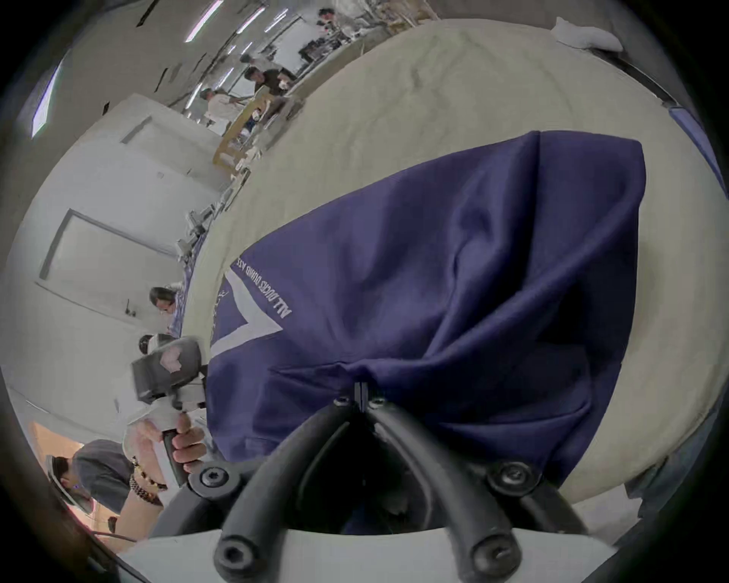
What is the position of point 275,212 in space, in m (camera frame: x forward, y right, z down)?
(0.310, -0.142, -0.127)

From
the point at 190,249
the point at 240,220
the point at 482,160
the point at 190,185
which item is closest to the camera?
the point at 482,160

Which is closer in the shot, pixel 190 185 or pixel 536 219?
pixel 536 219

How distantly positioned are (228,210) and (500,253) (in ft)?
2.768

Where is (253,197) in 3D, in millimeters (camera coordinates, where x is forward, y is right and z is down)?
(442, -266, -228)

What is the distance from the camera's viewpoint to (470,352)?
7.7cm

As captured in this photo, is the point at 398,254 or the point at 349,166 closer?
the point at 398,254

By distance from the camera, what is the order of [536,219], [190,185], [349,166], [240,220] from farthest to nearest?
1. [190,185]
2. [240,220]
3. [349,166]
4. [536,219]

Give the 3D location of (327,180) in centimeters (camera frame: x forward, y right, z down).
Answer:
(23.5, -4.5, -13.4)

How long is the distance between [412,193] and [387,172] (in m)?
0.062

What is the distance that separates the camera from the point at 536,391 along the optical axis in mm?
69

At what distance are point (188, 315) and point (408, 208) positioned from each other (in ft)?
2.968

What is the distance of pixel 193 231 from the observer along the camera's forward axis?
1.015 metres

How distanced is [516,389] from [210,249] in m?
0.901

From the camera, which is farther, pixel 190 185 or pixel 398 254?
pixel 190 185

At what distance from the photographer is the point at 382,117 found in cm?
21.1

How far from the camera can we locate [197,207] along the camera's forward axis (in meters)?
2.108

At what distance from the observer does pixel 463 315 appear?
3.46 inches

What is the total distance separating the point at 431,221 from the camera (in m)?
0.119

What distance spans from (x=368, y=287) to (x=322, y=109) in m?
0.502

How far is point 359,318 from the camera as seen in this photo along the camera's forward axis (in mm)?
130

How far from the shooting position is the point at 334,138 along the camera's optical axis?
0.268 meters

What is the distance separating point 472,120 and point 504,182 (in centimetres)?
10.2
